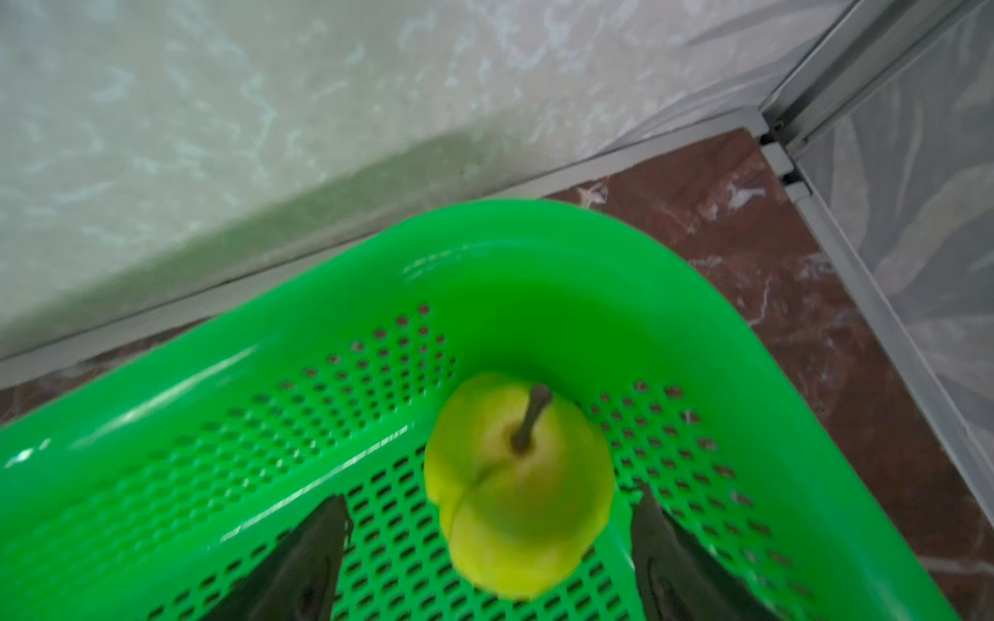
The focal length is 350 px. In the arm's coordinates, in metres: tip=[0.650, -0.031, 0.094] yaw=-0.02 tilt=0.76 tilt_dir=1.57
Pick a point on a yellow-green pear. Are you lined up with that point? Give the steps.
Yellow-green pear: at (515, 484)
Going straight down, the gripper lands at: (488, 499)
Offset right in the image ~ 0.008 m
Offset up in the image ~ 0.004 m
Image right, in the arm's axes = (cos(yaw), sin(yaw)) = (cos(-0.02), sin(-0.02)) = (1.000, -0.020)
Image up, in the arm's axes = (-sin(yaw), cos(yaw)) = (0.020, 1.000)
Move = offset right * image right + offset up * image up = 0.008 * (1.000, -0.020) + 0.004 * (0.020, 1.000) = (0.008, 0.004) m
Goal = tip + move = (0.650, -0.031) + (0.008, 0.004) = (0.658, -0.027) m
Length of the move = sqrt(0.008**2 + 0.004**2) = 0.009 m
Lined up (within 0.02 m)? 0.009 < 0.02, so yes
